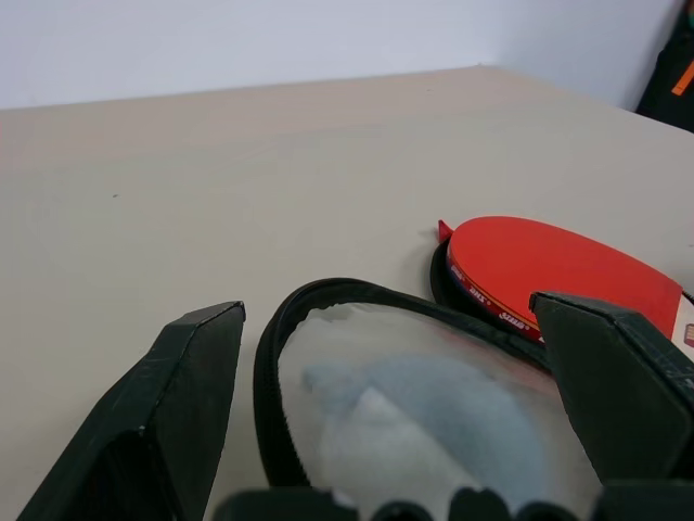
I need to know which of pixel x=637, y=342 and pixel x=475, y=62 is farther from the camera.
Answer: pixel x=475, y=62
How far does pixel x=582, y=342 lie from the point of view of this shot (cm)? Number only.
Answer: 8.2
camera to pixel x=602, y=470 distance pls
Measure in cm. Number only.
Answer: 7.6
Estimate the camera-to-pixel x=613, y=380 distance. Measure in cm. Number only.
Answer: 7.2
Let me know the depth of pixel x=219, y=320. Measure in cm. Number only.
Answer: 8.6
